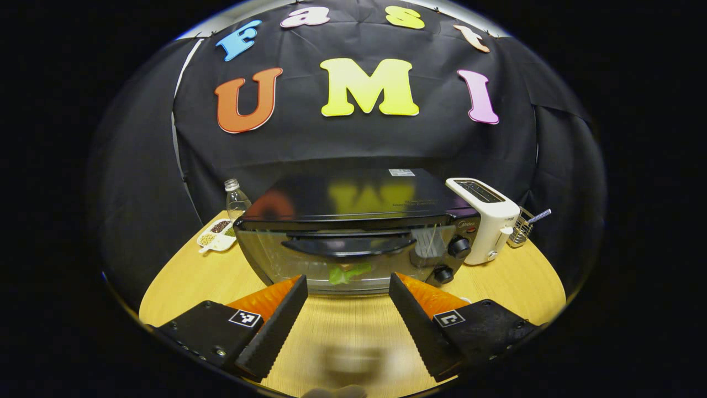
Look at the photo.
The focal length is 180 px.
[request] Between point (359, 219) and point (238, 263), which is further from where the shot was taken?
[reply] point (238, 263)
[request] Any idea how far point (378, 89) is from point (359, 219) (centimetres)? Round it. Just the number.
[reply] 53
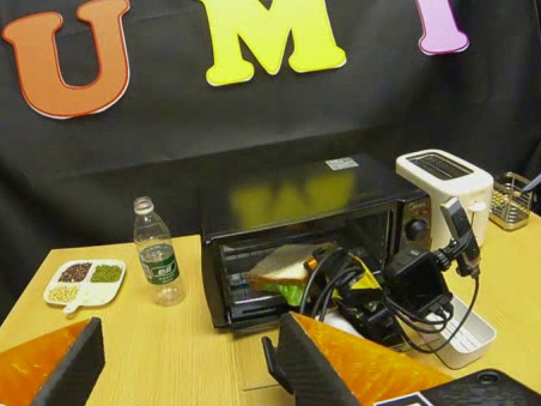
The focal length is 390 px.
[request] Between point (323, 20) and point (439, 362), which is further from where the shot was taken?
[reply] point (323, 20)
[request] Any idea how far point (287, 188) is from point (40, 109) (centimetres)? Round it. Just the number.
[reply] 60
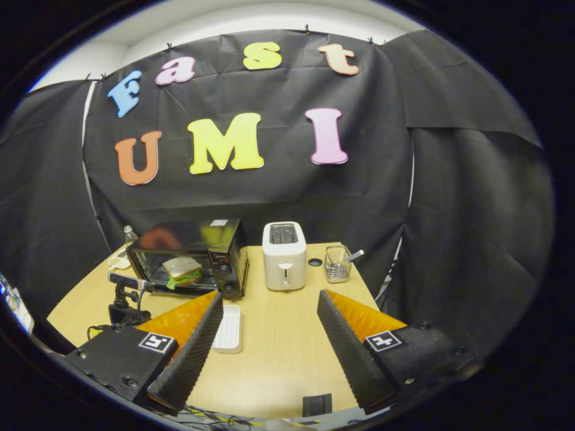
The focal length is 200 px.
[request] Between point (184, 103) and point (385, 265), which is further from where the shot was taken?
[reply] point (385, 265)
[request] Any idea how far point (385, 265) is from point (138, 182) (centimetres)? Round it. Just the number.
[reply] 148
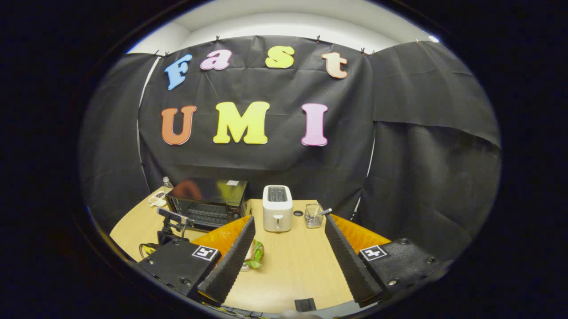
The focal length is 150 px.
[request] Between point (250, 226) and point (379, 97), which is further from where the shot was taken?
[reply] point (379, 97)
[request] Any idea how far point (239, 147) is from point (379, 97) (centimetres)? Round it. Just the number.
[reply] 107
